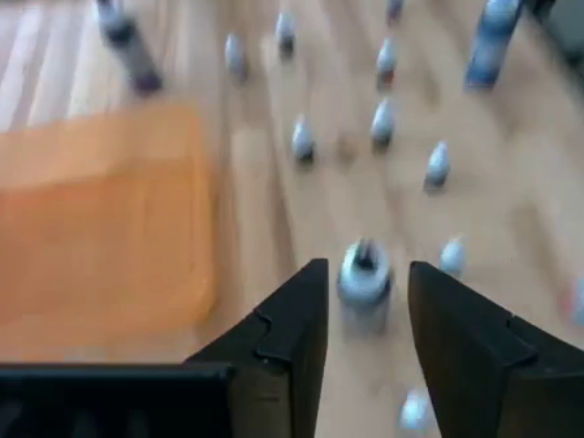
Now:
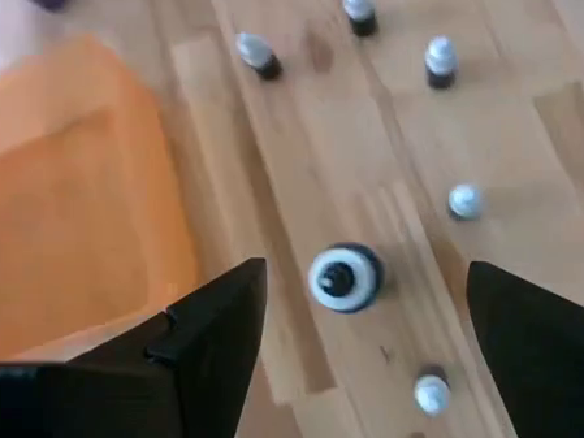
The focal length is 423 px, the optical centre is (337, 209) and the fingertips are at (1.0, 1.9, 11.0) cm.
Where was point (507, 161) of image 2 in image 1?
[480, 247]
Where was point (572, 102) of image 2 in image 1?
[528, 216]
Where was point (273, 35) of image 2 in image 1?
[314, 137]
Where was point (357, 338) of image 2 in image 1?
[349, 372]
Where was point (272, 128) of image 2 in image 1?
[300, 199]
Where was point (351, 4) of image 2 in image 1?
[377, 125]
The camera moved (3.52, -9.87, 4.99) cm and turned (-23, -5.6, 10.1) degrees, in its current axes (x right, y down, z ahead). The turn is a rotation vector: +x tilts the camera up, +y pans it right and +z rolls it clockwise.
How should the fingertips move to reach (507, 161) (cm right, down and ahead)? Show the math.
In image 1: (480, 247)
Lens distortion: small
Corrected for the turn = (480, 247) rotated by (23, 5.6, -10.1) degrees = (527, 38)
Disparity in y = 38 - 161 = -123 px
Pixels from centre = 38 - 209 = -171 px
Depth = (focal length * move down - pixels from centre * move ahead) / disparity = (423 * (-9.87) - (-171) * 4.99) / (-123) = (-4175.01 - (-853.29)) / (-123) = -3321.72 / (-123) = 27.0 cm
Right of the camera = (x - centre x) * depth / focal length = (507 - 337) * 27.0 / 423 = 10.9 cm
Down from the camera = (y - centre y) * depth / focal length = (161 - 209) * 27.0 / 423 = -3.1 cm
Offset = (right, down, depth) - fingertips = (10.9, -3.1, 27.0) - (1.0, 1.9, 11.0) = (9.9, -5.0, 16.0) cm
Between the fingers? no
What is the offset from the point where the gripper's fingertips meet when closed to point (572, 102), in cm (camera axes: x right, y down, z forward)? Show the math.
In image 1: (528, 216)
Lens distortion: small
Corrected for the turn = (528, 216) rotated by (23, 5.6, -10.1) degrees = (584, -11)
Disparity in y = -11 - 102 = -113 px
Pixels from centre = -11 - 209 = -220 px
Depth = (focal length * move down - pixels from centre * move ahead) / disparity = (423 * (-9.87) - (-220) * 4.99) / (-113) = (-4175.01 - (-1097.8)) / (-113) = -3077.21 / (-113) = 27.2 cm
Right of the camera ~ 15.3 cm
Down from the camera ~ -7.0 cm
Offset = (right, down, depth) - fingertips = (15.3, -7.0, 27.2) - (1.0, 1.9, 11.0) = (14.3, -8.9, 16.2) cm
Between the fingers? no
